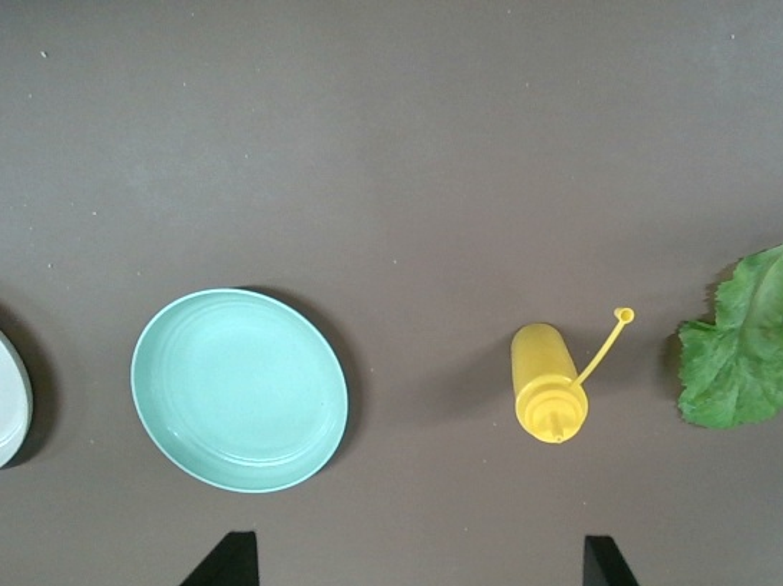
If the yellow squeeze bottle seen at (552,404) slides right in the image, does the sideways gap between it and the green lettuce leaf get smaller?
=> yes
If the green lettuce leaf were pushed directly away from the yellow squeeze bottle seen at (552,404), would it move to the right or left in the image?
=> right
